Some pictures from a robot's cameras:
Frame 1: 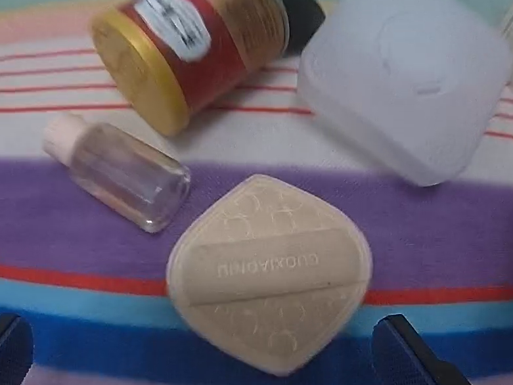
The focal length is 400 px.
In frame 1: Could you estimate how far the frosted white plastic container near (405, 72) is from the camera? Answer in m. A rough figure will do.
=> Roughly 0.14 m.
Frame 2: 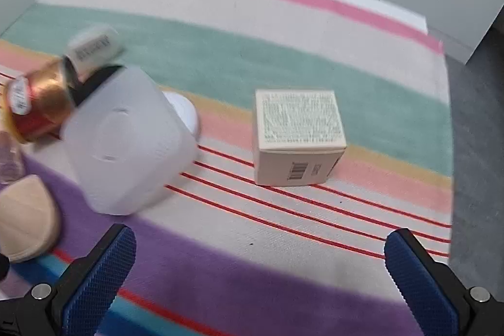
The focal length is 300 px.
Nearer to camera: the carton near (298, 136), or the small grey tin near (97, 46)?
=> The carton sits closer.
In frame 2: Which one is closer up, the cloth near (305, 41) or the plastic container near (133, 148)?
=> That's the plastic container.
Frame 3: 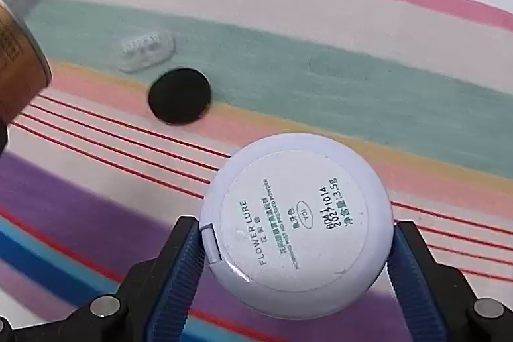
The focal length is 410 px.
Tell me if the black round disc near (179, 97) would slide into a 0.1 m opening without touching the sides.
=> Yep.
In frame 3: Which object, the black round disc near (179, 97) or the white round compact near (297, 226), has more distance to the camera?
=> The more distant is the black round disc.
